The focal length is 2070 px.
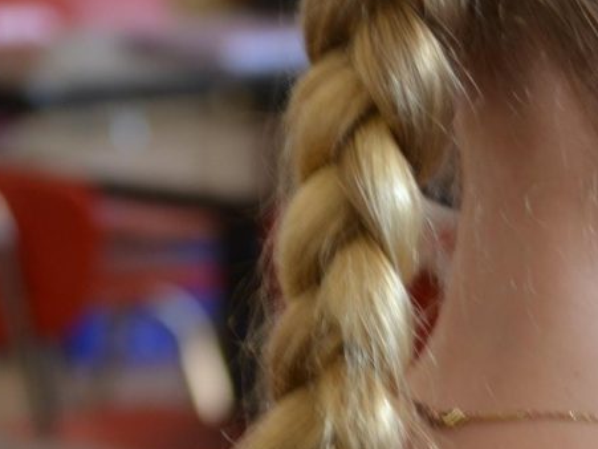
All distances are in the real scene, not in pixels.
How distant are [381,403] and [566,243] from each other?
0.09m

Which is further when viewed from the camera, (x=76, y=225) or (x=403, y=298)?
(x=76, y=225)

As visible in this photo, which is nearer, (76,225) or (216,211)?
(76,225)

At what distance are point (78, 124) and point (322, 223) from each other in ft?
15.0

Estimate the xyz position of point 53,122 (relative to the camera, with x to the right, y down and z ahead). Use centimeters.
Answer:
(-62, -26, 521)

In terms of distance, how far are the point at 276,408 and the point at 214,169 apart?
446 cm

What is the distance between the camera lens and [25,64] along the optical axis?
3774mm

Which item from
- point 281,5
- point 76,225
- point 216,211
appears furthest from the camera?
point 281,5

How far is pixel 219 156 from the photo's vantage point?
17.4 ft

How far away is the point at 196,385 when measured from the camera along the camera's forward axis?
3.44 meters

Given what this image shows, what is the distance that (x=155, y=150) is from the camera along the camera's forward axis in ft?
17.5

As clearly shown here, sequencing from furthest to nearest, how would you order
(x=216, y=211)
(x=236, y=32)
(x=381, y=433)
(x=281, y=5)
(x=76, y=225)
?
(x=281, y=5), (x=236, y=32), (x=216, y=211), (x=76, y=225), (x=381, y=433)

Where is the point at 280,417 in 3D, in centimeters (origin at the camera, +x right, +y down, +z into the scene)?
(-1, 7, 71)

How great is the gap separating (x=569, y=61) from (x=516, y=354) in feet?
0.35

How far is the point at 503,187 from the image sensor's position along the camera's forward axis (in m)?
0.75

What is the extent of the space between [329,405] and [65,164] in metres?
3.68

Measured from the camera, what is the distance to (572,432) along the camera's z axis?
28.3 inches

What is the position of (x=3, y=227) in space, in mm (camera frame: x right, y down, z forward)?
(-367, 4, 2586)

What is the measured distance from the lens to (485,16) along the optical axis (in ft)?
2.42

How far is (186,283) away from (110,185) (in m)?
0.21

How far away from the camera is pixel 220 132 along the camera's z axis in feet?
17.7

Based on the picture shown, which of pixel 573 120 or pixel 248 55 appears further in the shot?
pixel 248 55

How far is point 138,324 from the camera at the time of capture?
493cm
